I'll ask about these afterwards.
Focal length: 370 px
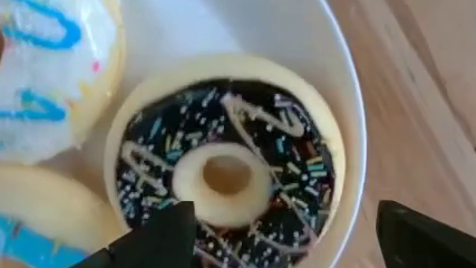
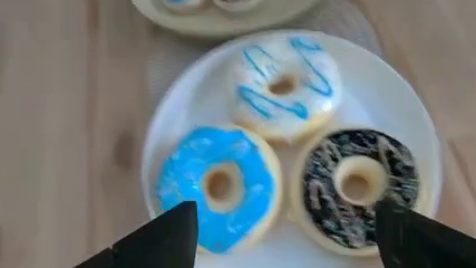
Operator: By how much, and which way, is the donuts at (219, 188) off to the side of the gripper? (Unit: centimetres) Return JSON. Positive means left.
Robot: {"left_cm": 3.3}
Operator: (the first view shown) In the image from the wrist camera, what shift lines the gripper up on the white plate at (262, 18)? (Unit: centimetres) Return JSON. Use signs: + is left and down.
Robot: {"left_cm": 0.9, "down_cm": -5.5}
